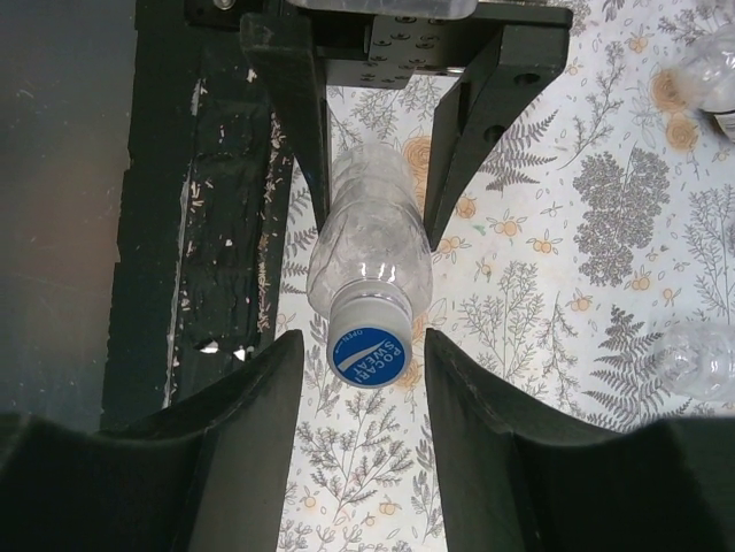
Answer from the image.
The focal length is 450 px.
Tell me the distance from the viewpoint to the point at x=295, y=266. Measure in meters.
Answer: About 0.393 meters
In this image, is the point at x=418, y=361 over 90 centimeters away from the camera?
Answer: No
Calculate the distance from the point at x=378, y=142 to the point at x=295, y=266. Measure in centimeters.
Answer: About 13.1 centimeters
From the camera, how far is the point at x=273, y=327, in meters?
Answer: About 0.395 meters
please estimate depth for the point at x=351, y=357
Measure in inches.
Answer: About 6.0 inches
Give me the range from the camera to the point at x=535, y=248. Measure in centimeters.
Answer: About 40.1 centimeters
